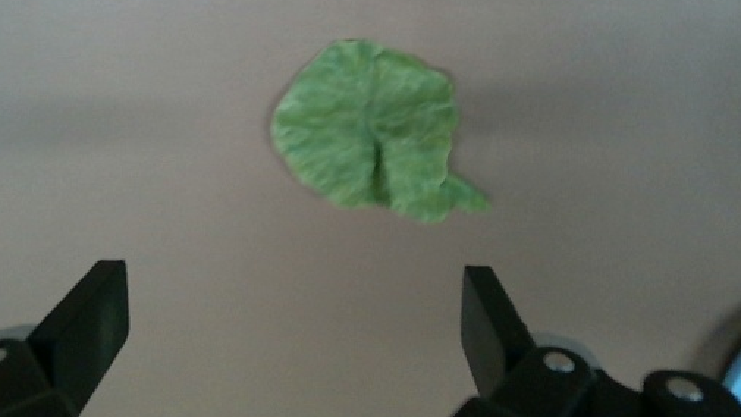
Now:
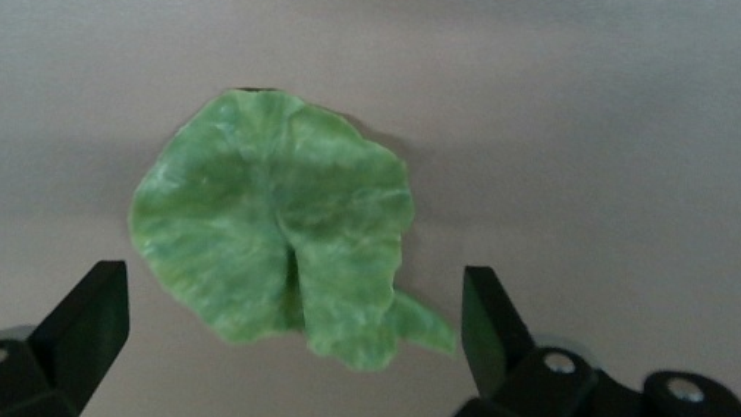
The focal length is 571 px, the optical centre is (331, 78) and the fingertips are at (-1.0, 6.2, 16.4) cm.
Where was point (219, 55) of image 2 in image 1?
[328, 18]
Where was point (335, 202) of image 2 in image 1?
[406, 112]
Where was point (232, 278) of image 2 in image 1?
[339, 166]
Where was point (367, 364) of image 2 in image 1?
[430, 220]
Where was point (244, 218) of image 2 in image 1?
[346, 125]
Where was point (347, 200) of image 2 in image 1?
[414, 110]
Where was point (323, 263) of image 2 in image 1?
[400, 152]
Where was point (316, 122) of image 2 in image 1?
[393, 60]
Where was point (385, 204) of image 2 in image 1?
[438, 113]
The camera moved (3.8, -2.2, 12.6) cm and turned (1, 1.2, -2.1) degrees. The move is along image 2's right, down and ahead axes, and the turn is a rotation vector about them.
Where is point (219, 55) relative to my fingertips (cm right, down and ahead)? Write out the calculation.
In image 1: (328, 18)
Lens distortion: small
With the camera's turn undone = (328, 18) rotated by (-1, -1.2, 2.1) degrees = (318, 28)
Disparity in x = 318 - 219 = 99 px
Pixels from centre = 318 - 331 = -13 px
Depth = (focal length · move right - pixels from centre · move ahead) / disparity = (571 · 3.8 - (-13) · 12.6) / 99 = (2169.8 - (-163.8)) / 99 = 2333.6 / 99 = 23.6 cm
Right of the camera = (x - centre x) · depth / focal length = (219 - 331) · 23.6 / 571 = -4.6 cm
Down from the camera = (y - centre y) · depth / focal length = (55 - 78) · 23.6 / 571 = -1.0 cm
Offset = (right, down, depth) - fingertips = (-4.6, -1.0, 23.6) - (-1.0, 6.2, 16.4) = (-3.6, -7.2, 7.2) cm
If I closed now, would that point be between the fingertips? no
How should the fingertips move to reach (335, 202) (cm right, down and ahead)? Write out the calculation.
In image 1: (406, 112)
Lens distortion: small
With the camera's turn undone = (406, 112) rotated by (-1, -1.2, 2.1) degrees = (392, 124)
Disparity in y = 124 - 202 = -78 px
Pixels from centre = 124 - 78 = 46 px
Depth = (focal length · move down - pixels from centre · move ahead) / disparity = (571 · (-2.2) - 46 · 12.6) / (-78) = (-1256.2 - 579.6) / (-78) = -1835.8 / (-78) = 23.5 cm
Right of the camera = (x - centre x) · depth / focal length = (335 - 331) · 23.5 / 571 = 0.2 cm
Down from the camera = (y - centre y) · depth / focal length = (202 - 78) · 23.5 / 571 = 5.1 cm
Offset = (right, down, depth) - fingertips = (0.2, 5.1, 23.5) - (-1.0, 6.2, 16.4) = (1.2, -1.1, 7.1) cm
If I closed now, would that point be between the fingertips? no
